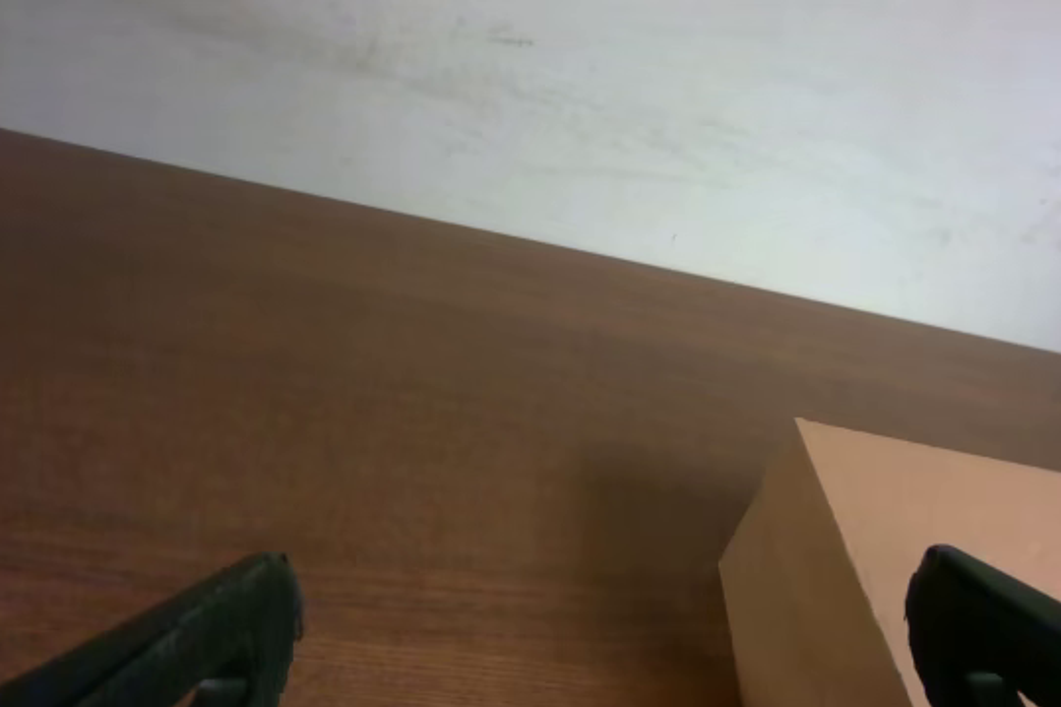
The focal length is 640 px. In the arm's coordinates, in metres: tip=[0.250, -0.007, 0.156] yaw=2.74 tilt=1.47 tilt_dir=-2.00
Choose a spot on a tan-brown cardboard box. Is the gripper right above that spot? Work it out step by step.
Tan-brown cardboard box: at (869, 499)
Where the gripper would land: below the picture
Gap right in the picture: about 0.120 m
Gap up in the picture: about 0.115 m
Picture right, in the arm's axes = (cos(yaw), sin(yaw)) = (cos(2.74), sin(2.74)) = (-0.920, 0.391)
Picture up, in the arm's axes = (-sin(yaw), cos(yaw)) = (-0.391, -0.920)
Move = gap right * picture right + gap up * picture up = 0.120 * (-0.920, 0.391) + 0.115 * (-0.391, -0.920) = (-0.155, -0.059) m
Goal = tip + move = (0.250, -0.007) + (-0.155, -0.059) = (0.095, -0.066) m
Length of the move = sqrt((-0.155)^2 + (-0.059)^2) = 0.166 m
Lined up (within 0.02 m)? 0.166 >= 0.02, so no
